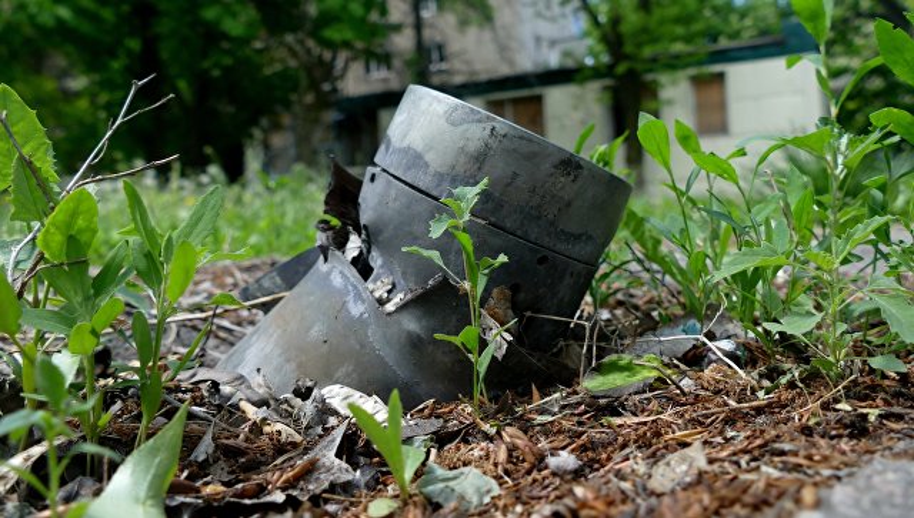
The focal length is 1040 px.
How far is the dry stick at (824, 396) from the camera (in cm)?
41.9
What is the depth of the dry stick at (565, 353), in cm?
48.9
